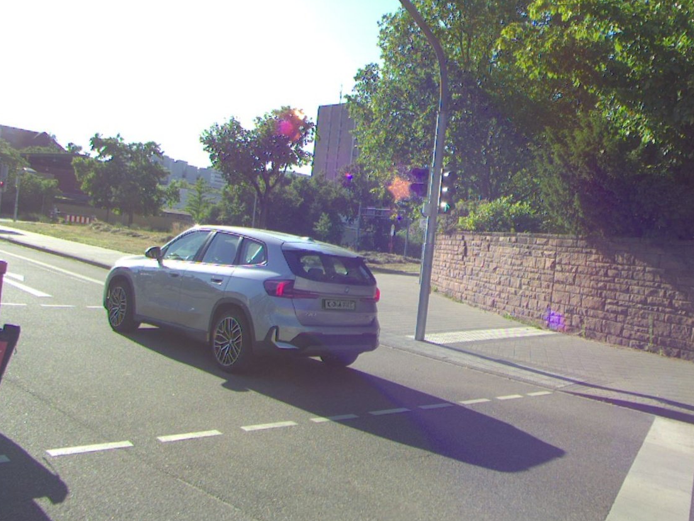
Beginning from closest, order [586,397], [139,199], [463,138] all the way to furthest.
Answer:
[586,397]
[463,138]
[139,199]

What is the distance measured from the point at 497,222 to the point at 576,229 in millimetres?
5221

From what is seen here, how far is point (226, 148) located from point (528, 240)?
37.0 m

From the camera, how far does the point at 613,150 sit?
452 inches

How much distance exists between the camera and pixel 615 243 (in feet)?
43.4

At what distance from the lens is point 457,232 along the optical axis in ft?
68.3

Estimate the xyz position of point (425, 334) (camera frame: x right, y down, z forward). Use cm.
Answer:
(153, 138, 1194)

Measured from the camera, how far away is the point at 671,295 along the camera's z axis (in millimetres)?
11877

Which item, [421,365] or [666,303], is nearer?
[421,365]

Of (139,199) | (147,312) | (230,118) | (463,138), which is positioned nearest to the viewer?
(147,312)

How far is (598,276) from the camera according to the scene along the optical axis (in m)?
13.7

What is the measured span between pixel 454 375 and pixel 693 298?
607 cm

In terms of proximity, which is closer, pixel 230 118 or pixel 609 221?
pixel 609 221

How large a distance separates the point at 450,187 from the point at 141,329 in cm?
563

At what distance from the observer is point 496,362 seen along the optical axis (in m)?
10.1

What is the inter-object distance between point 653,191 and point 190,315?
8625 mm

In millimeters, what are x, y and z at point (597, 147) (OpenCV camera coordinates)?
(5150, -2237, 12168)

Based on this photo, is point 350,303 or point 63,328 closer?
point 350,303

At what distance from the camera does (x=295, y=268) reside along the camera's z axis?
6.94 m

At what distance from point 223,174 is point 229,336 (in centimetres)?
4393

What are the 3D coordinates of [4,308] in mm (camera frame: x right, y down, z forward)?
(-2215, 307, 4520)

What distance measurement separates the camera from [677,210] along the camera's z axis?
11277 mm

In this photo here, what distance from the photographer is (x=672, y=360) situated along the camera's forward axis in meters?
11.5
